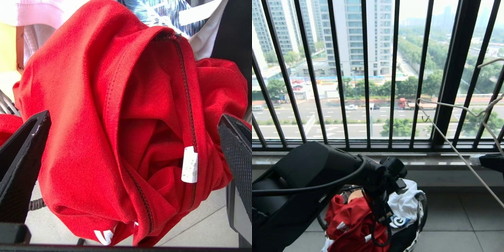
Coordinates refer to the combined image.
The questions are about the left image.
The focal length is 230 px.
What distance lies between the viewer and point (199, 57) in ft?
0.671

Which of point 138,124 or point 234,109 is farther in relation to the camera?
point 234,109

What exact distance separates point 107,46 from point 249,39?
123 millimetres

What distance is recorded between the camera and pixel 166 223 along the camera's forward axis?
0.200 m

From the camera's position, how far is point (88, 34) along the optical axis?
15.4cm

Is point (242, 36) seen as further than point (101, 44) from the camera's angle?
Yes

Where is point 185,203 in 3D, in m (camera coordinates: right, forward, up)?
(0.050, 0.197, -0.067)

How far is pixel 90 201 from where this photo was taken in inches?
6.52

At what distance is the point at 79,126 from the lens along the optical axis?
0.489 feet

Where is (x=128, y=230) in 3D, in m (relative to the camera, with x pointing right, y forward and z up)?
(0.001, 0.197, -0.091)

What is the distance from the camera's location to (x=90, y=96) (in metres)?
0.147

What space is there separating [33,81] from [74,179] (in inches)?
3.25

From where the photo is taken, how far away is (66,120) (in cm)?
15.3

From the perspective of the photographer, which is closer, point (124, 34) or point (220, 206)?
point (124, 34)

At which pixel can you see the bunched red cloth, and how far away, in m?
(100, 105), 0.152 m

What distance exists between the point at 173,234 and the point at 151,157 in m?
0.753

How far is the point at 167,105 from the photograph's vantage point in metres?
0.163

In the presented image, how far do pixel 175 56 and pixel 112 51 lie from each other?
5.2 centimetres
